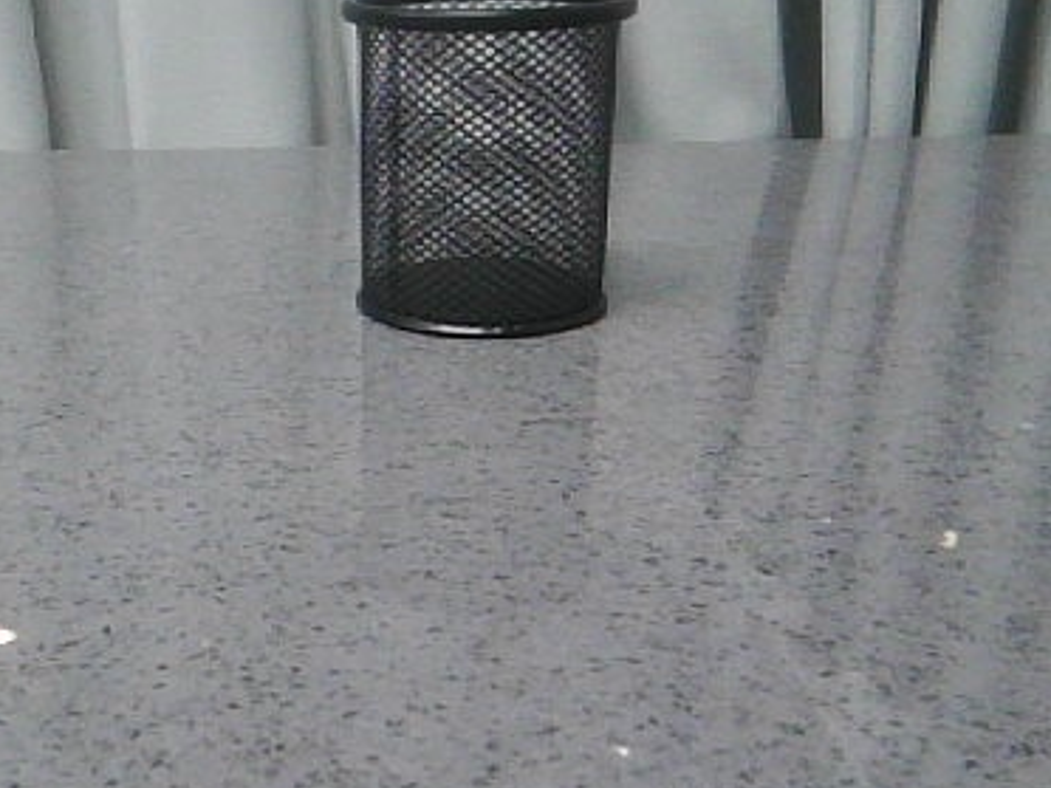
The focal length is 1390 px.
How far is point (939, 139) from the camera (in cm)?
73.3
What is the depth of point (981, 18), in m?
0.71
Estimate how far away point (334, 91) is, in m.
0.75
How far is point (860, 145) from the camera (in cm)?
71.9
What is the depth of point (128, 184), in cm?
74.7
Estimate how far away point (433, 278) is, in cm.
42.3
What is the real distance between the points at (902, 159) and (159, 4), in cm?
38.9
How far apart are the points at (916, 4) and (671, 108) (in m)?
0.13
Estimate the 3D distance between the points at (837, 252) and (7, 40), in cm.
44.1
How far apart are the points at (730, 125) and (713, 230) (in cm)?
5.5
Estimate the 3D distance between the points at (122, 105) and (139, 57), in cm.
4.4
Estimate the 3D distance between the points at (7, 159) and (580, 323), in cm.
38.4
